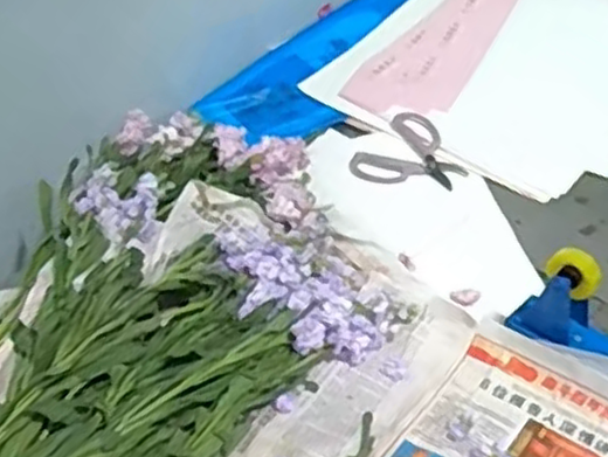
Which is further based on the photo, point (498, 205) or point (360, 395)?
point (498, 205)

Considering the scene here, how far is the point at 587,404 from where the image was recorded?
2.804ft

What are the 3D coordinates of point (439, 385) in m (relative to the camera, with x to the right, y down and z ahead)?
(0.147, 0.170, 0.891)

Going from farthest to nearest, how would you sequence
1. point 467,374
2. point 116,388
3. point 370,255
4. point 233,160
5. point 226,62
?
point 226,62
point 233,160
point 370,255
point 467,374
point 116,388

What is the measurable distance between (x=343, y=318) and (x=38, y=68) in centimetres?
45.5

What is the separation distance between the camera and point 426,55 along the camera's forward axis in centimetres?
138.8

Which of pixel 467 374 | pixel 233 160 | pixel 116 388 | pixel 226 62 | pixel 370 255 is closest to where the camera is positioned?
pixel 116 388

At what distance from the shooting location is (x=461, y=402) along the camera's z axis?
2.844 feet

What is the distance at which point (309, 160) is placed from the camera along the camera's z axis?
1204 millimetres

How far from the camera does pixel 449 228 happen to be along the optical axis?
109.3 cm

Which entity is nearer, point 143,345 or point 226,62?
point 143,345

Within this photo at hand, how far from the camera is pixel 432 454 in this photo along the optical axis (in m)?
0.807

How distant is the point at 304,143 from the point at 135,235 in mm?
357

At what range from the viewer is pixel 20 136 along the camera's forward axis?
1009 millimetres

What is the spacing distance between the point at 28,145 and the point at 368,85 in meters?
0.550

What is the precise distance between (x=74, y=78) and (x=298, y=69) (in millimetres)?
432

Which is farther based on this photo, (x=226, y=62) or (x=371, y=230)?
(x=226, y=62)

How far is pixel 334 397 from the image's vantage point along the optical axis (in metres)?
0.867

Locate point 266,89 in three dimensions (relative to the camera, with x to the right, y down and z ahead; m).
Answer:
(-0.062, -0.226, 1.338)

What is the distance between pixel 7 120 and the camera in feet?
3.167

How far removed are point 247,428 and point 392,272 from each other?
0.283m

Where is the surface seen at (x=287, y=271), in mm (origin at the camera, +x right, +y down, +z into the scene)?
(-20, 51, 959)

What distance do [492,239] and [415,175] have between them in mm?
156
